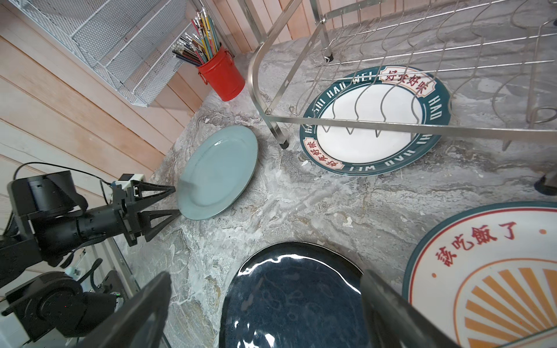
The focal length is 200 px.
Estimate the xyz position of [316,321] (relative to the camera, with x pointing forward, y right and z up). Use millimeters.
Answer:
(209, 56, -152)

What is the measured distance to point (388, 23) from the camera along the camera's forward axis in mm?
406

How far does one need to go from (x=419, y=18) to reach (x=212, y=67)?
458 mm

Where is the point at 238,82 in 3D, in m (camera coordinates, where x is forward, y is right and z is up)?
(0.574, -0.077, 0.244)

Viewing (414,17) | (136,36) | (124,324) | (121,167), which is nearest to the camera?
(124,324)

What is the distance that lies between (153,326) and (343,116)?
346mm

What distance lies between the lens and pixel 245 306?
0.26 metres

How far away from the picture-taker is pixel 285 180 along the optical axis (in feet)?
1.11

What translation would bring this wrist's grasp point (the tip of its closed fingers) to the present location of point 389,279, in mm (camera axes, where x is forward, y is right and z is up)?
(113, 134, -59)

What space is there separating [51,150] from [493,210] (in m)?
0.82

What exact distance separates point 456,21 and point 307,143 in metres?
0.31

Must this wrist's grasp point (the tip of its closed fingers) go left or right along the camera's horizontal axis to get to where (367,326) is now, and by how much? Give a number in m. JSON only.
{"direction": "right", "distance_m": 0.049}

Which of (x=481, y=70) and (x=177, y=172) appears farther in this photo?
(x=177, y=172)

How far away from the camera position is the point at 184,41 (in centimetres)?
52.4

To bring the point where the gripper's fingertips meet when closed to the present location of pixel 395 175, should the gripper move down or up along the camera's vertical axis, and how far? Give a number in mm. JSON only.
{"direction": "up", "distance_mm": 45}

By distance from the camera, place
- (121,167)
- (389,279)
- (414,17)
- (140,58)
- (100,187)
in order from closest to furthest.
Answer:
(389,279), (414,17), (140,58), (100,187), (121,167)

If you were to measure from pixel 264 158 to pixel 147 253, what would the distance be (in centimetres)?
32.2

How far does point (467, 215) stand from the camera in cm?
18.3

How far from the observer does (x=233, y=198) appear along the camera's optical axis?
363 mm

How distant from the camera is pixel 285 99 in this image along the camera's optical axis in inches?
17.90

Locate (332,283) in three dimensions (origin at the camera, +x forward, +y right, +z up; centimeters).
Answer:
(21.3, 7.4, -11.6)

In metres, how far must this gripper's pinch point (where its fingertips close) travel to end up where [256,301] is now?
0.19

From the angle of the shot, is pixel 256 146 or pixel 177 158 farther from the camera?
pixel 177 158

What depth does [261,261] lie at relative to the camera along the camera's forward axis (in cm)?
27.0

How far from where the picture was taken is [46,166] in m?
0.49

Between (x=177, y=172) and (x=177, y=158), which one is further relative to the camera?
(x=177, y=158)

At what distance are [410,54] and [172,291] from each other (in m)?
0.45
